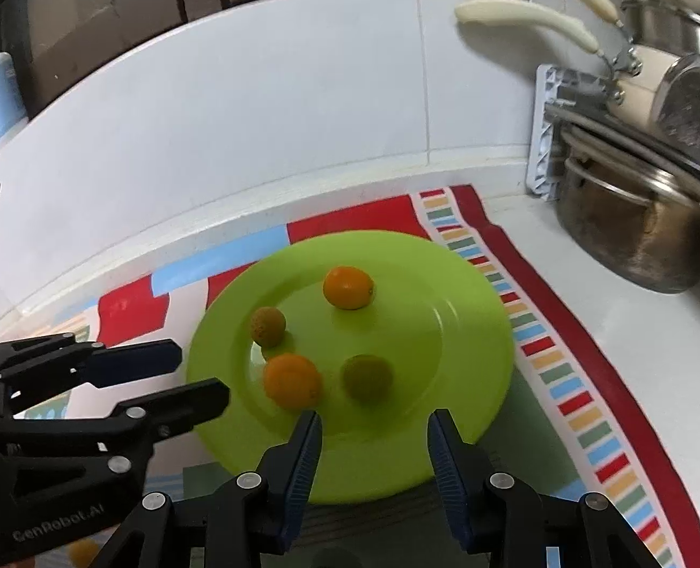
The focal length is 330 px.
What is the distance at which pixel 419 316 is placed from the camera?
221mm

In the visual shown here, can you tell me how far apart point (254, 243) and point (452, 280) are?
191 millimetres

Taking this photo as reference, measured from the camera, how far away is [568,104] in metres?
0.245

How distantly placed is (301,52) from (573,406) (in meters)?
0.340

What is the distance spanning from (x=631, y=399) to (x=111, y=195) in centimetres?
47.5

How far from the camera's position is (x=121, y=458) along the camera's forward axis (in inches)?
2.87

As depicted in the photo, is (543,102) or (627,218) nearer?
(627,218)

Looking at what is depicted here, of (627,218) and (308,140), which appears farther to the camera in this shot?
(308,140)

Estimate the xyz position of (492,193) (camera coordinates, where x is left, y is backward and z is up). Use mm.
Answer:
(-160, -346, 109)

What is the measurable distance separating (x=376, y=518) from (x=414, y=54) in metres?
0.358

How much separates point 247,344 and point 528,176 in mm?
339

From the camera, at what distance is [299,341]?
22.4 cm

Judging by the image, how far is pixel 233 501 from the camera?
62mm

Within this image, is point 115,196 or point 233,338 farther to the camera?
point 115,196

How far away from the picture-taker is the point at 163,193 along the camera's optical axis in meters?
0.286

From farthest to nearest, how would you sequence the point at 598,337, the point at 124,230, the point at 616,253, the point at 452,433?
the point at 124,230, the point at 616,253, the point at 598,337, the point at 452,433

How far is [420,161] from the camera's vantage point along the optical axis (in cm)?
32.6

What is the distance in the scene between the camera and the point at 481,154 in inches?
13.01

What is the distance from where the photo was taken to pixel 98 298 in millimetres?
307

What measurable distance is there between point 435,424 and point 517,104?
13.97 inches

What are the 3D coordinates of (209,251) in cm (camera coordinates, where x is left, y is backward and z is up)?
(14.3, -31.5, 3.7)

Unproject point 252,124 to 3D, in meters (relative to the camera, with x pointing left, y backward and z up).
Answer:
(0.091, -0.271, 0.149)

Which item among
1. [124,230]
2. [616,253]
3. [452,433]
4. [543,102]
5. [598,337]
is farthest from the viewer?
[124,230]
